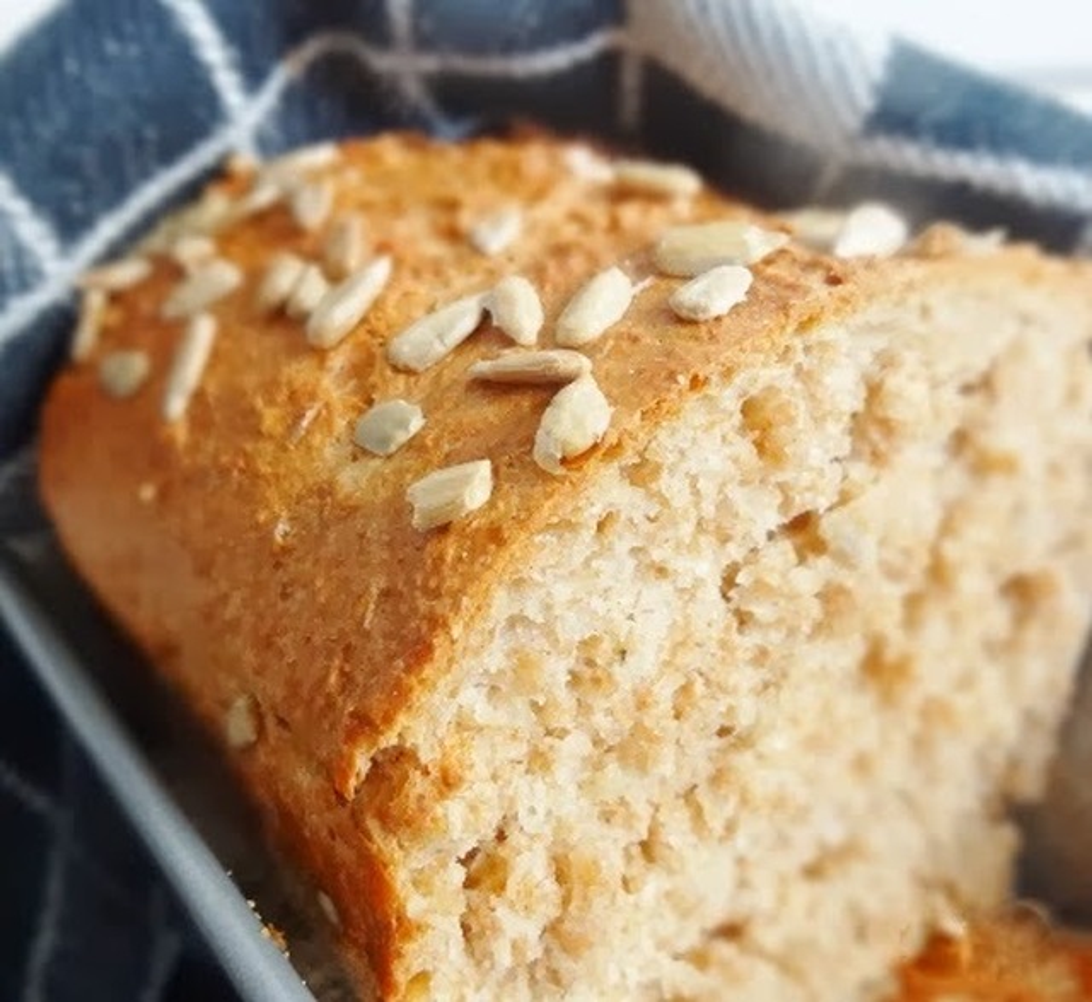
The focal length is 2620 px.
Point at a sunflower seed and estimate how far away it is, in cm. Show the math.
Pixel: (714, 246)
Opposite edges: (652, 255), (787, 238)
Apparent span = sqrt((787 - 652)**2 + (255 - 238)**2) = 136 px
True span ~ 1.1 cm
Distance = focal length * true span / apparent span = 2620 * 1.1 / 136 = 21.2 cm
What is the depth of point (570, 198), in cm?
24.7
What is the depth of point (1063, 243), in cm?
25.6
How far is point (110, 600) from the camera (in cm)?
24.6
